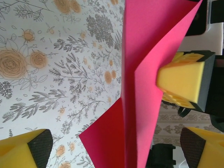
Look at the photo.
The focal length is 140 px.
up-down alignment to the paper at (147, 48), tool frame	Up 5.3 centimeters.
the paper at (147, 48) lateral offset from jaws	Right 2.1 centimeters.
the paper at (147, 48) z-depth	9.3 centimeters.
